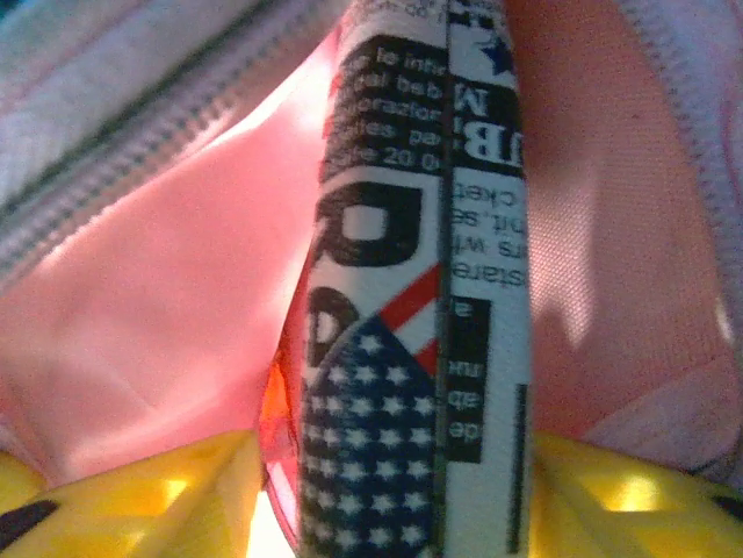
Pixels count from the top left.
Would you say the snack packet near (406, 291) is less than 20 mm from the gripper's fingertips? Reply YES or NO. NO
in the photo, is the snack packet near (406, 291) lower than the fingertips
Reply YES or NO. NO
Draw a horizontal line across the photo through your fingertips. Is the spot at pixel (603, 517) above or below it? below
